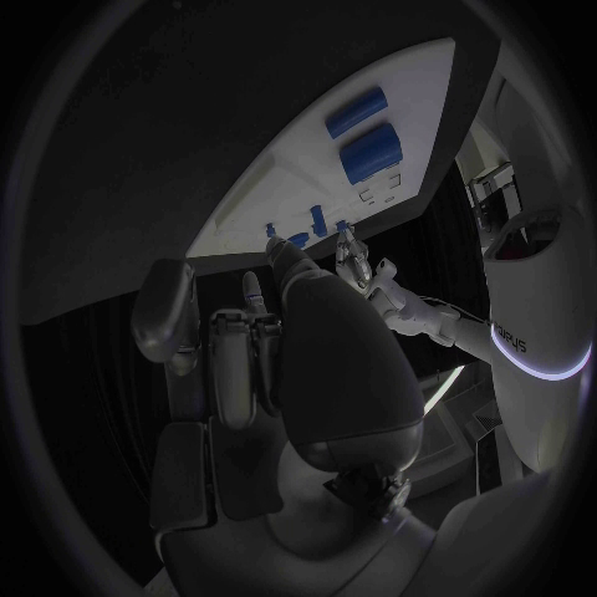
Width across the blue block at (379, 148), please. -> About 3.2cm.
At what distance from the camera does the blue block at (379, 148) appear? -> About 12.4cm.
